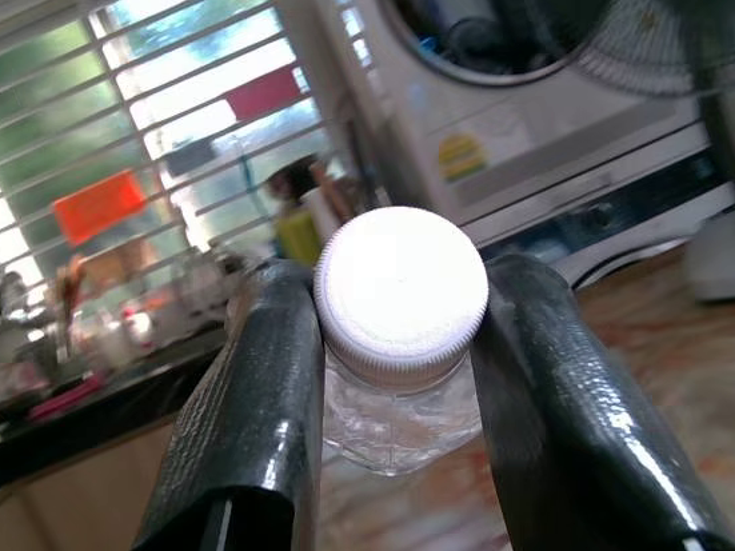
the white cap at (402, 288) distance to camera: 0.087 m
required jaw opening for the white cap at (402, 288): 0.028 m
